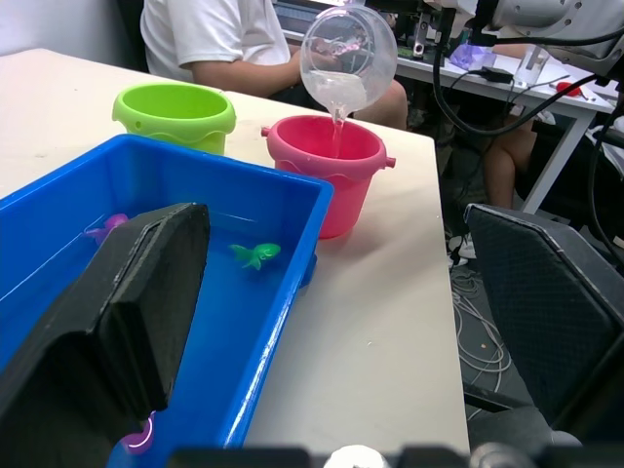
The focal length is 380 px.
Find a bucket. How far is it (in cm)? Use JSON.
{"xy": [331, 161], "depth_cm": 31.6}
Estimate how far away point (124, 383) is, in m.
0.060
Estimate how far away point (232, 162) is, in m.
0.310
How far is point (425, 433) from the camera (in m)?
0.227
